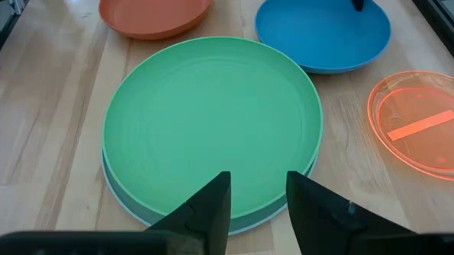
For alignment with the green plate @ <214, 111>, would you move the gripper left or right?
left

Looking at this photo, what's the depth of the green plate @ <214, 111>?
About 0.315 m.

how do i move the hand so it points straight at the orange plate @ <143, 19>, left/right and up/down
Shift it 0.169 m left and 0.102 m up.

What is the projected distance from the fingertips to the orange plate @ <143, 19> along the approach direction?
Around 0.379 m forward.

